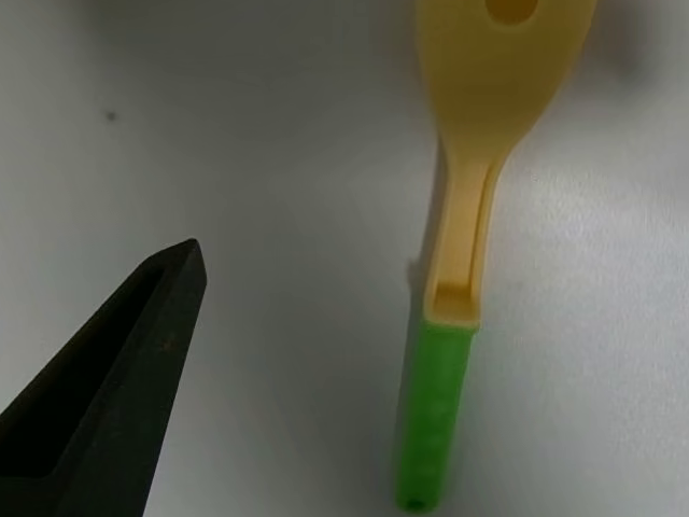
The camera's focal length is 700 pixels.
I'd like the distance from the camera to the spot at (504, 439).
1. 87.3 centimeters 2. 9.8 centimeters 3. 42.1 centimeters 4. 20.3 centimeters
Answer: 4.
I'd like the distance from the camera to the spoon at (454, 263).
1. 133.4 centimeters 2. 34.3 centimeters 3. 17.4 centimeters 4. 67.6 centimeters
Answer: 3.
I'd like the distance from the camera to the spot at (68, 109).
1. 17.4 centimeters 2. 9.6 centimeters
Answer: 1.
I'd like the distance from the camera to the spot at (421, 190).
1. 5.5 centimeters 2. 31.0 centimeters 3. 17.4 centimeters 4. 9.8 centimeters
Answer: 3.
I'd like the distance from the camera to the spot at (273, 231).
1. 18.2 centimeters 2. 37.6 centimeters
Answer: 1.
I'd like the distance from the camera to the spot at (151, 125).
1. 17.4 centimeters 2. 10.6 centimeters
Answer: 1.
